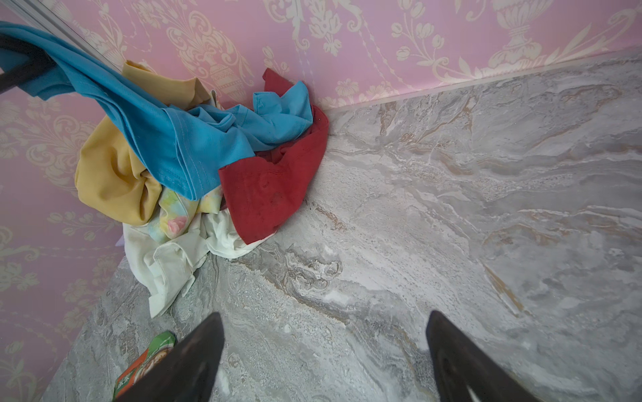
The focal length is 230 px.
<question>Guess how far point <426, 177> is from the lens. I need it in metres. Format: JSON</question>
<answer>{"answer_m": 0.330}</answer>
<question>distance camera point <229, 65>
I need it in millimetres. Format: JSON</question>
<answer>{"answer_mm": 500}</answer>
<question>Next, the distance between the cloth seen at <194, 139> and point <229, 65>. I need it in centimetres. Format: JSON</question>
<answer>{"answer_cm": 30.8}</answer>
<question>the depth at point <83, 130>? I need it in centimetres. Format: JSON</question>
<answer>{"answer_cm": 56.6}</answer>
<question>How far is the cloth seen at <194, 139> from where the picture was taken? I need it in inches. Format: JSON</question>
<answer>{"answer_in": 10.9}</answer>
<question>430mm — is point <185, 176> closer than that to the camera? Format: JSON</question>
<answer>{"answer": true}</answer>
